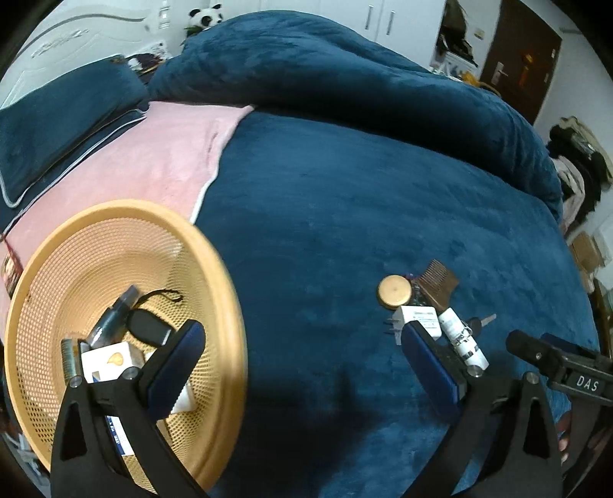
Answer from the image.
Comparing how far point (437, 320) and point (238, 205) are from the camera, the nearer is point (437, 320).
The distance between the lens and point (335, 342) is 22.2 cm.
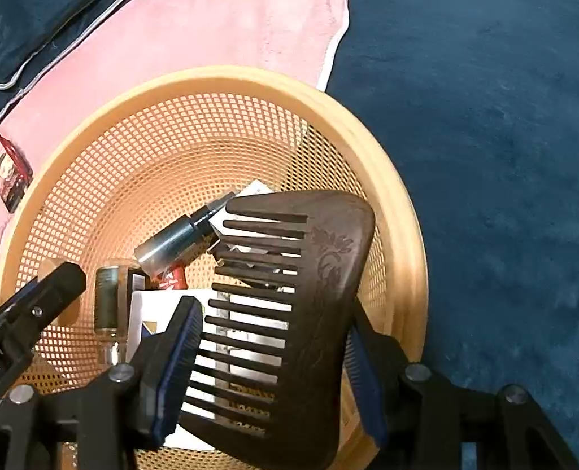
Comparing how far point (497, 364) and point (78, 162) are from the camera, the nearer is point (497, 364).
The distance between the lens and point (322, 70) is 30.0 cm.
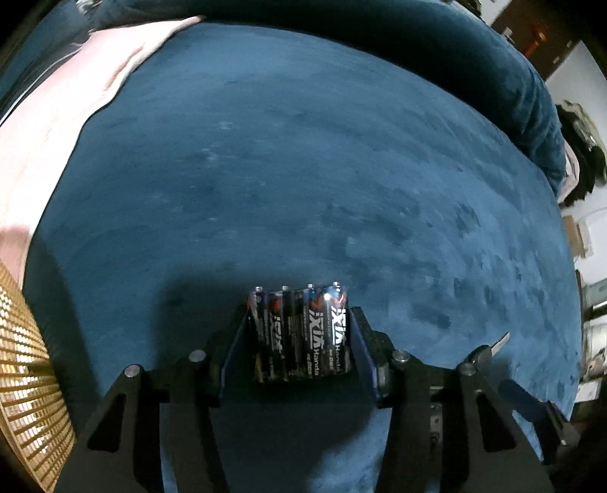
Comparing how far point (316, 336) and point (354, 305) are from the camera, the nearer is point (316, 336).
The distance between the lens and point (375, 318) is 13.6 cm.
